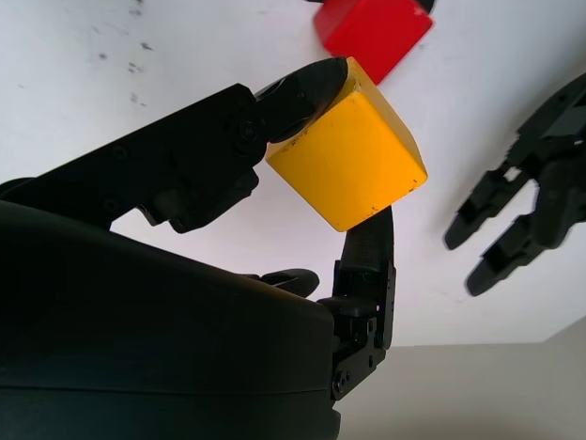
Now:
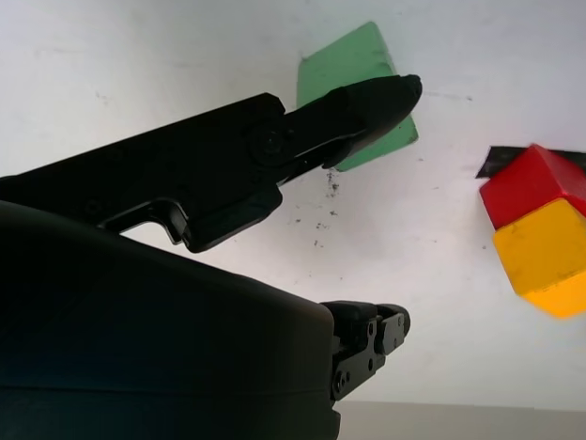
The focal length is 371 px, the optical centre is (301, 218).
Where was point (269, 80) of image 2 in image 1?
out of view
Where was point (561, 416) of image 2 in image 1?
[424, 349]
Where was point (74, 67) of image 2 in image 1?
out of view
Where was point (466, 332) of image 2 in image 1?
[326, 244]
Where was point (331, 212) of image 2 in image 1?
[144, 44]
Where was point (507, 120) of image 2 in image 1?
out of view
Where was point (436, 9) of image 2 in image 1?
out of view
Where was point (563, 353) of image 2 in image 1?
[420, 271]
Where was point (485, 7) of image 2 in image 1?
out of view
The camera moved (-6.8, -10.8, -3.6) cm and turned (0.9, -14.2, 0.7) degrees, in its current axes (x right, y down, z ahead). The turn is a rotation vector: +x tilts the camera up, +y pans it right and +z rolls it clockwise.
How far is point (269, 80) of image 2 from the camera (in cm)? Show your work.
In image 1: out of view, so can't triangulate
Depth ≈ 21.7 cm
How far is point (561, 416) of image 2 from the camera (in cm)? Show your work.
In image 1: (424, 349)
Lens distortion: small
Corrected for the turn = (424, 349) rotated by (-0.9, 14.2, -0.7) degrees = (541, 370)
Shift in y = 370 − 416 = -46 px
Pixels from centre = 370 − 218 = 152 px
Depth = (focal length × move down − pixels from centre × move ahead) / shift = (371 × (-10.8) − 152 × (-3.6)) / (-46) = (-4006.8 − (-547.2)) / (-46) = -3459.6 / (-46) = 75.2 cm
